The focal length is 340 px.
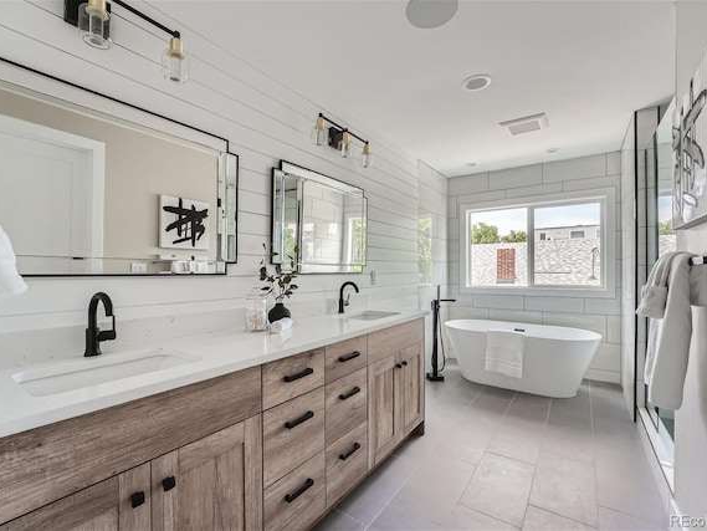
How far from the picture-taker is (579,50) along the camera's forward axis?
1941 millimetres

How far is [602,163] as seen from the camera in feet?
12.4

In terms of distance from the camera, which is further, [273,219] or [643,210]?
[643,210]

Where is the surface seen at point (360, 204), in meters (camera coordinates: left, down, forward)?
(-0.06, -0.54, 2.99)

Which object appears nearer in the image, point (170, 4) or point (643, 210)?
point (170, 4)

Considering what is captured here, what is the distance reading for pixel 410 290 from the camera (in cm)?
379

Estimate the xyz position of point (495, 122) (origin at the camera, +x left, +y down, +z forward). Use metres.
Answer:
(-1.21, -1.22, 2.90)

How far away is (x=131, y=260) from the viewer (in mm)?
1470

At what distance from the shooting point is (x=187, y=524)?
108 centimetres

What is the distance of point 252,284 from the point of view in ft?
6.63

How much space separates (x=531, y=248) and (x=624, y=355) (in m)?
1.46

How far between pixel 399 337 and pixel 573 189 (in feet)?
10.1

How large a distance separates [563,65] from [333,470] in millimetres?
2671

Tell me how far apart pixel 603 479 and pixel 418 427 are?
3.78ft

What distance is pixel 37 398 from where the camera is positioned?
33.9 inches

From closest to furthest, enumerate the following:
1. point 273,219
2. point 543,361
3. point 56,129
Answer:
point 56,129 → point 273,219 → point 543,361

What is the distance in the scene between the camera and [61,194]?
1.29 m

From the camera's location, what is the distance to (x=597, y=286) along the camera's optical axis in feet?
12.6

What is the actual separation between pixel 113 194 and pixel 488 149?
339 cm

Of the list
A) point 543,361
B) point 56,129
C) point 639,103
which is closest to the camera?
point 56,129

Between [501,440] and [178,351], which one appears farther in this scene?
[501,440]

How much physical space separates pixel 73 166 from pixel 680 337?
90.2 inches

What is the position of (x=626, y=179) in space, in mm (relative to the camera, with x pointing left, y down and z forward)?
(-2591, -814, 3232)
